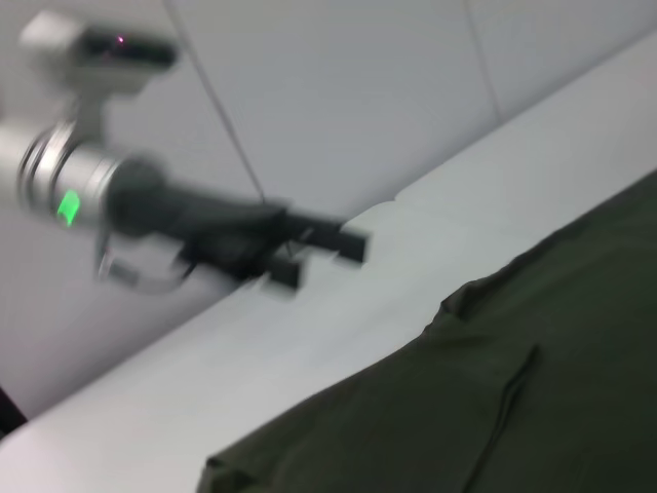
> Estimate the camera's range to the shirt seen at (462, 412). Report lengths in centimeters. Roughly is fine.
approx. 44 centimeters
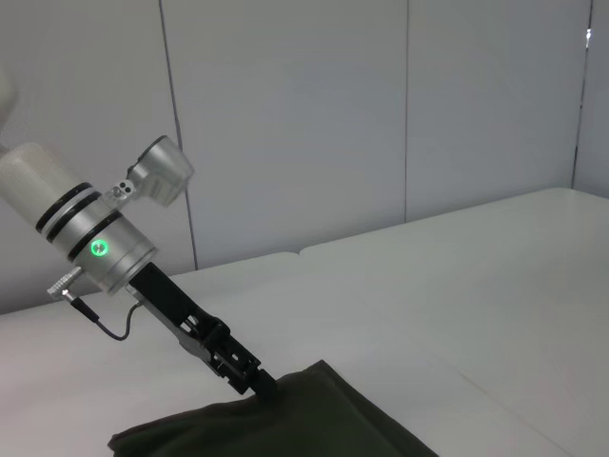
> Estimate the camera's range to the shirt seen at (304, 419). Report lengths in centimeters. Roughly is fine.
approx. 51 centimeters
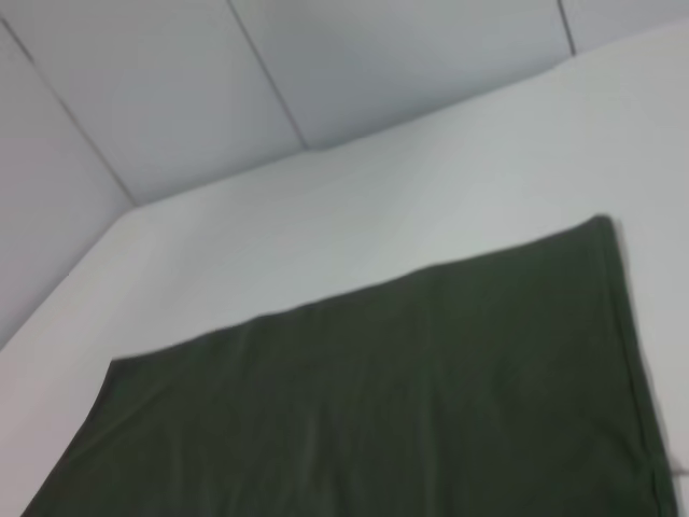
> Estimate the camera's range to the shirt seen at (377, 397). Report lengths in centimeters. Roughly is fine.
approx. 48 centimeters
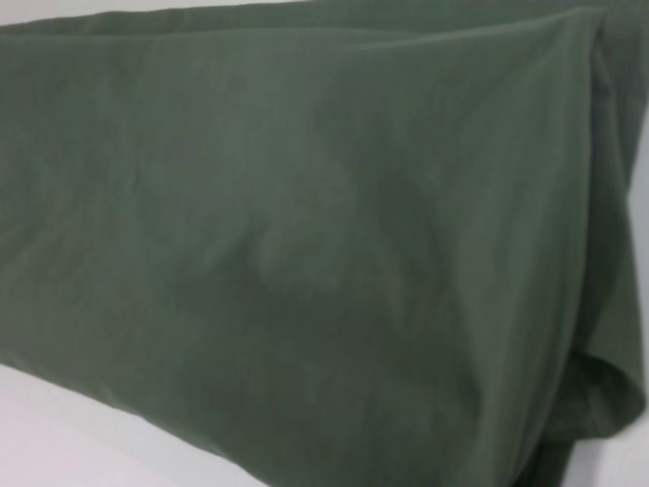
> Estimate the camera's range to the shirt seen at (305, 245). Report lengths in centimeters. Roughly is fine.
approx. 27 centimeters
